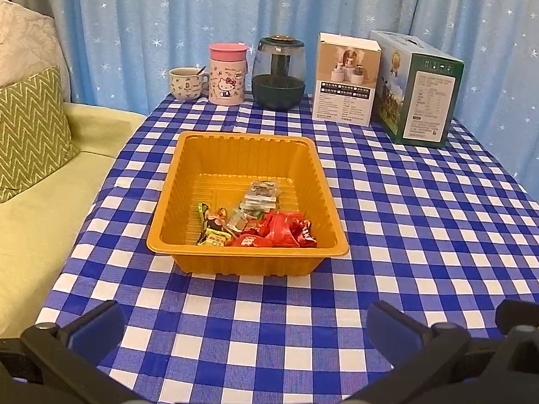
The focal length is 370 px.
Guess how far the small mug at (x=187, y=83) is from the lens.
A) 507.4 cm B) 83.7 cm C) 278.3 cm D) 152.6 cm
B)
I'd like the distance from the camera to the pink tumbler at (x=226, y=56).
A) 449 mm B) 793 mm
B)
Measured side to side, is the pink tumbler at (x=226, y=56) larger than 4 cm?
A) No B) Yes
B)
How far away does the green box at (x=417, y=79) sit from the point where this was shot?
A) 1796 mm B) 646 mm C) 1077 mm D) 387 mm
B)
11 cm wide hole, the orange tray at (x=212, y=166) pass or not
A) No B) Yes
A)
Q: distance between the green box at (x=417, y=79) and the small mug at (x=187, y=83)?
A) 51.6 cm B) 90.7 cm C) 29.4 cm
A)
